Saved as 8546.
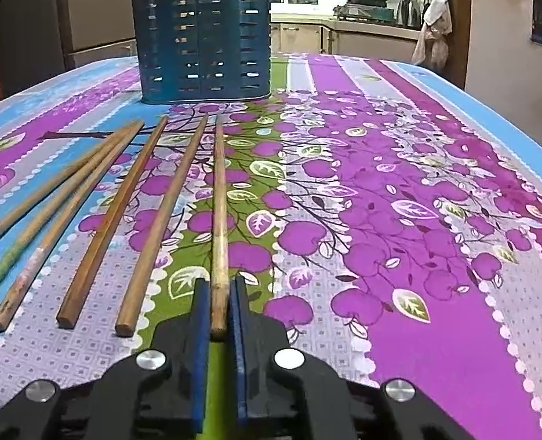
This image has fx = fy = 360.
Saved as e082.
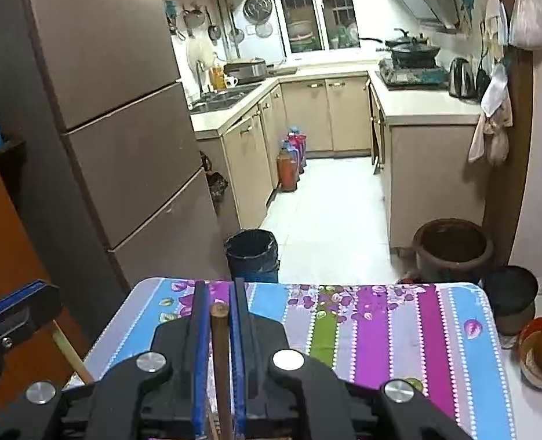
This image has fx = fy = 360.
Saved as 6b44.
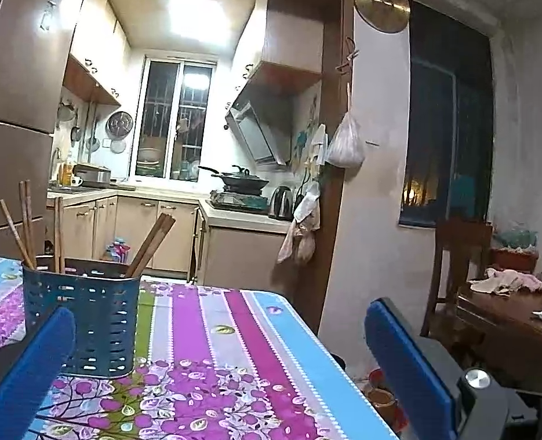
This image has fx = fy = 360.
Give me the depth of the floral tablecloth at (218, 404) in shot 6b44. 39.7 centimetres
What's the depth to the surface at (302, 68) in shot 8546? 55.5 centimetres
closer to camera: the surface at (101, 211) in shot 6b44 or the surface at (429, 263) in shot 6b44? The surface at (429, 263) in shot 6b44
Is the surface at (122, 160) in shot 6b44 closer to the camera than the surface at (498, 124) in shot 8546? Nope
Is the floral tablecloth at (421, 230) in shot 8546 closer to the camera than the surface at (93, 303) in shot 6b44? Yep
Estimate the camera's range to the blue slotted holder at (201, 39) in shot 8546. 32.6 centimetres
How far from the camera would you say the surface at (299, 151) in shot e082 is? 291.1 centimetres
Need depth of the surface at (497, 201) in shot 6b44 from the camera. 204.5 centimetres
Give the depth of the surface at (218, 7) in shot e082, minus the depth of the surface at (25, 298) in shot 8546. 282.6 centimetres
